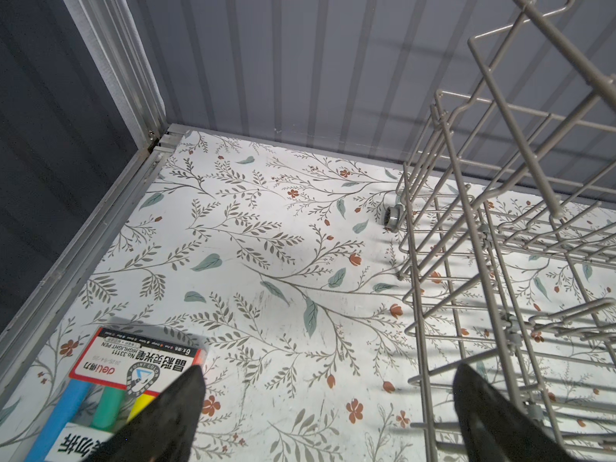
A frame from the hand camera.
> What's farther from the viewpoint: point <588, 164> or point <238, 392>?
Point <588, 164>.
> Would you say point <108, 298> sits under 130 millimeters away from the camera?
No.
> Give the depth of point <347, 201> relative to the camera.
377 millimeters.
